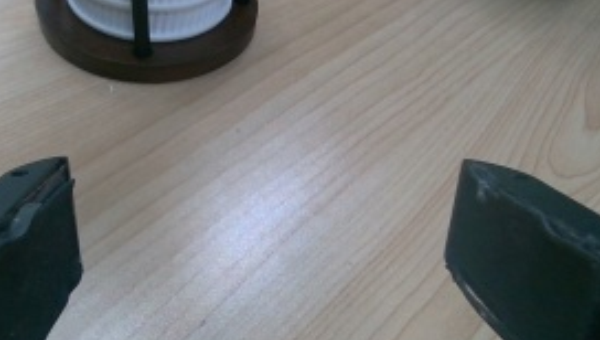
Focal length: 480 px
From where the picture was taken, the surface at [137, 38] is about 19.0 cm away.
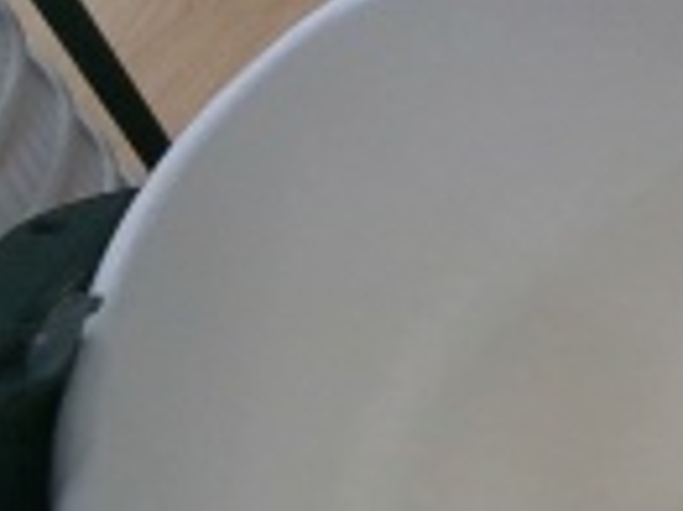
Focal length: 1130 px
From where the picture was taken, the surface at [529, 242] is about 10.0 cm away.
